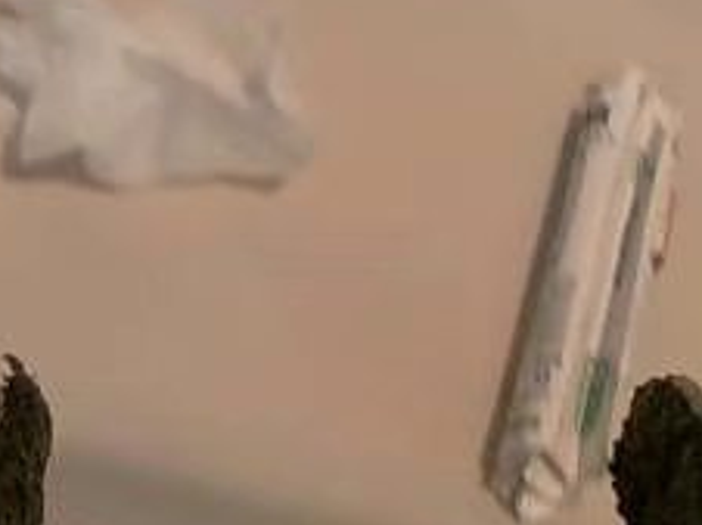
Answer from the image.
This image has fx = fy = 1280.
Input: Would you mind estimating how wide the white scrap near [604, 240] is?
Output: 1.1 inches
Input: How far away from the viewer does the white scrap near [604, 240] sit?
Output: 13.3 inches
